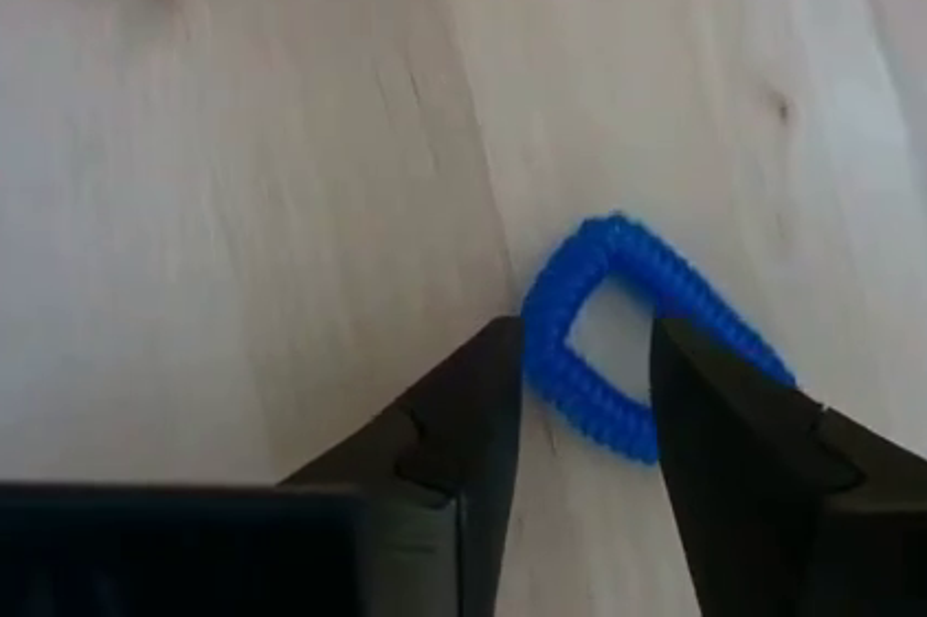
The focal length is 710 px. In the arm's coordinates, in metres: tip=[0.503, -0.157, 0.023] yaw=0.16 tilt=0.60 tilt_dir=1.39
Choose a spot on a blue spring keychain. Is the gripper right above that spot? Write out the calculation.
Blue spring keychain: pixel (631, 339)
Spot straight below the gripper: (565, 357)
Error right in the picture: about 0.015 m
Error up in the picture: about 0.004 m
Picture right, in the arm's axes = (cos(yaw), sin(yaw)) = (cos(0.16), sin(0.16)) = (0.987, 0.159)
Picture up, in the arm's axes = (-sin(yaw), cos(yaw)) = (-0.159, 0.987)
Move = error right * picture right + error up * picture up = 0.015 * (0.987, 0.159) + 0.004 * (-0.159, 0.987) = (0.014, 0.006) m
Goal = tip + move = (0.503, -0.157) + (0.014, 0.006) = (0.517, -0.151) m
Distance to move = sqrt(0.014^2 + 0.006^2) = 0.015 m
Lined up (within 0.02 m)? 0.015 < 0.02, so yes
